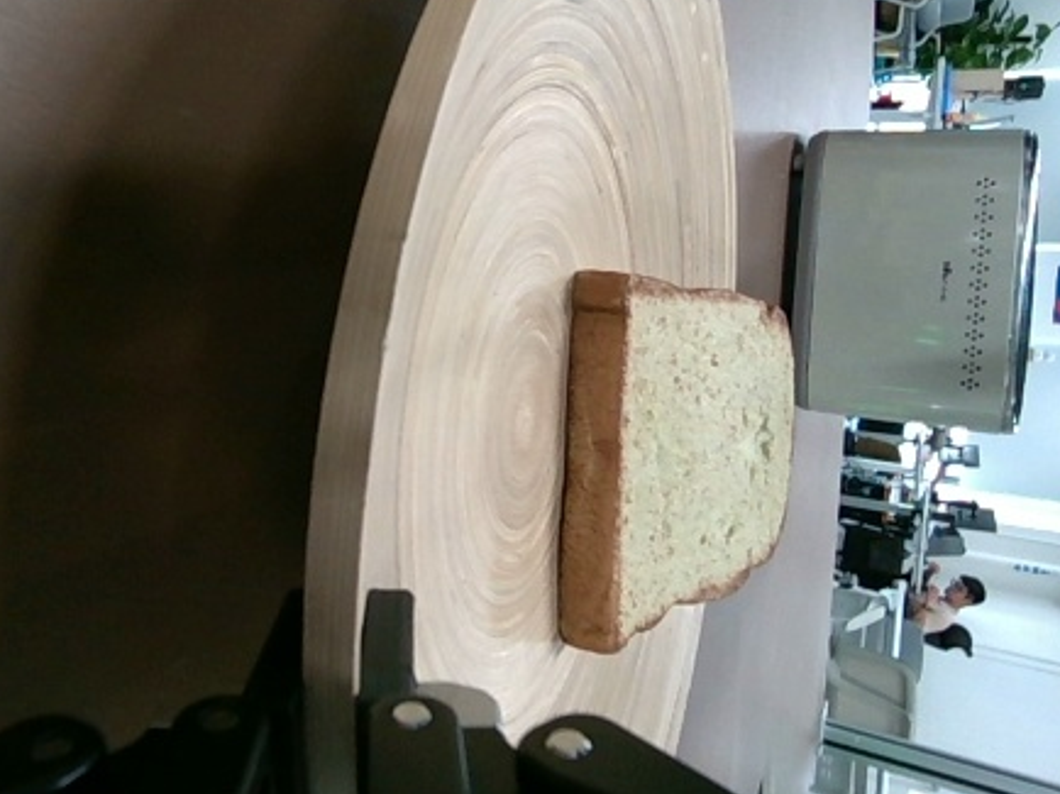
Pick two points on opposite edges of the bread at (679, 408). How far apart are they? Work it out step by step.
True size ≈ 10.8 cm
Edges: (670, 610), (685, 288)
Apparent size = √((685 − 670)² + (610 − 288)²) = 322 px
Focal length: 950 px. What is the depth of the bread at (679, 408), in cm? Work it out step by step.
Depth = focal length × true size / apparent size = 950 × 10.8 / 322 = 31.9 cm
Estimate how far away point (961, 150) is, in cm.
73.2
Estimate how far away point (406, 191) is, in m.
0.146
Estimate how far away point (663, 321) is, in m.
0.297
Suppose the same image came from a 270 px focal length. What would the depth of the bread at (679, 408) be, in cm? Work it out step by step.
Depth = focal length × true size / apparent size = 270 × 10.8 / 322 = 9.1 cm
